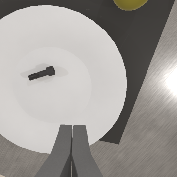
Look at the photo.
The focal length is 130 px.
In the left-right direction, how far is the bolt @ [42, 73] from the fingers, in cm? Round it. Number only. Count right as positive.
-4
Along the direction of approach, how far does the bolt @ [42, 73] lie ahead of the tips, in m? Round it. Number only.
0.08
